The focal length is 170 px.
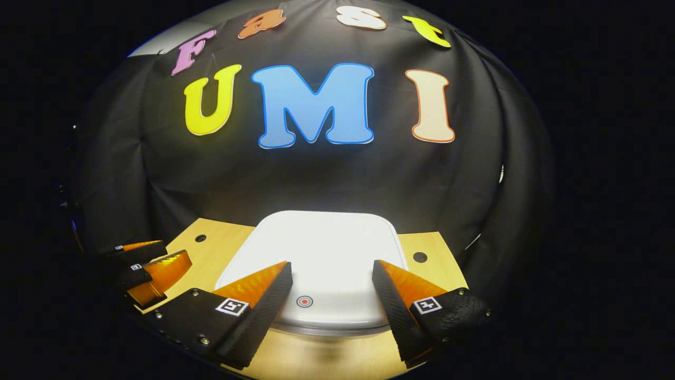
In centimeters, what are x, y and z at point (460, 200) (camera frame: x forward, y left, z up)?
(53.8, -49.6, -2.6)

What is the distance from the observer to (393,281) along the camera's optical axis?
0.354 feet

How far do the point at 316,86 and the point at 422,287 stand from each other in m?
0.51

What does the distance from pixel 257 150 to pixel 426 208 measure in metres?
0.62

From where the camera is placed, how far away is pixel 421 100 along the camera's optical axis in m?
0.40

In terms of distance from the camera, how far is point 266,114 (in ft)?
1.29

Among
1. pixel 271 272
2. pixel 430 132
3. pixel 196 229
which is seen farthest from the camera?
pixel 196 229

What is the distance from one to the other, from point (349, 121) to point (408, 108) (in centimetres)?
19.3

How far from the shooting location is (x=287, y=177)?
493mm

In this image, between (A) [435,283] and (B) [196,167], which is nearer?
(A) [435,283]

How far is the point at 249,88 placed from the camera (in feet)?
1.18

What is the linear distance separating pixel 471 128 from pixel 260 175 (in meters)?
0.76

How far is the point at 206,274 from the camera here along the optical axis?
13.50 inches

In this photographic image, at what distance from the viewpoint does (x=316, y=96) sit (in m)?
0.38

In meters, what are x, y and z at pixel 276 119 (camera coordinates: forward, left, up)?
(0.402, 0.162, 0.234)

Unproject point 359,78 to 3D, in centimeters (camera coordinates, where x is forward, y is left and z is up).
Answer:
(36.8, -6.9, 37.1)

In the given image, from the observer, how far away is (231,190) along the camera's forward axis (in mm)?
512

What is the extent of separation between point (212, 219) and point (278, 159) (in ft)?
1.44

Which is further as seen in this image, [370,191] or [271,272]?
[370,191]

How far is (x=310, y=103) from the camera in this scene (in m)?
0.39

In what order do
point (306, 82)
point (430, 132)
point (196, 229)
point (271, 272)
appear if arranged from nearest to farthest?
point (271, 272) → point (306, 82) → point (430, 132) → point (196, 229)

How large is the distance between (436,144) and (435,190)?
18.3 centimetres

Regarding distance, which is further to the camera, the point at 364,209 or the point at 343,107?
the point at 364,209
